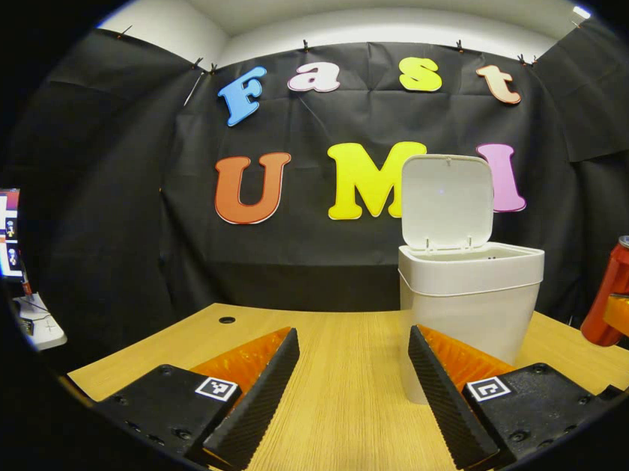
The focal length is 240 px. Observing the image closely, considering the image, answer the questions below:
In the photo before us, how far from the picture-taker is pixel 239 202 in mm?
800

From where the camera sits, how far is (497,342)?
20.6 centimetres

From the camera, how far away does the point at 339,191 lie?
0.744 metres

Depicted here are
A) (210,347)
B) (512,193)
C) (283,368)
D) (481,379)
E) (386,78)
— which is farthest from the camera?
(386,78)

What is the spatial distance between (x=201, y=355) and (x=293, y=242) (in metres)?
0.471

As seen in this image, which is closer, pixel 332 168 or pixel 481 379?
pixel 481 379

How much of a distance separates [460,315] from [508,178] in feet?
2.289

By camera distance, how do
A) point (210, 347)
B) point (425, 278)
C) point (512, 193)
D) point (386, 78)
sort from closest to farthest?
point (425, 278), point (210, 347), point (512, 193), point (386, 78)

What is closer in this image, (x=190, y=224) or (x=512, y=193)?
(x=512, y=193)

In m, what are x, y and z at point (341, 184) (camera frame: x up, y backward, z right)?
(0.186, -0.743, 0.082)

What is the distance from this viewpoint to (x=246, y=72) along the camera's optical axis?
795 millimetres

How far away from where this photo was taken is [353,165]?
0.737 m

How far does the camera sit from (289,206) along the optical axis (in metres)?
0.774

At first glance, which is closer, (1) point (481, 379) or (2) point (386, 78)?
(1) point (481, 379)

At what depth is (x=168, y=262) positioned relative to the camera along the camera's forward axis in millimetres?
798

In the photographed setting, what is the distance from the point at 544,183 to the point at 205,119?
1372 millimetres

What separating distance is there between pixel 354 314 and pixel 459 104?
932 mm

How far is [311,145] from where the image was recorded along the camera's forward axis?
77.2 centimetres

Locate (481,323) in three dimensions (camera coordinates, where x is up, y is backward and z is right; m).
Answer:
(-0.119, -0.209, 0.185)

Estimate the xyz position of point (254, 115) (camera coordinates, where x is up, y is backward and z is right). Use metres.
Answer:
(0.516, -0.799, -0.252)

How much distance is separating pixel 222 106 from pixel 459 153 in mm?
947

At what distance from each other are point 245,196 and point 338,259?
0.402 meters

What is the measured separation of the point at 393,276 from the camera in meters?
0.675
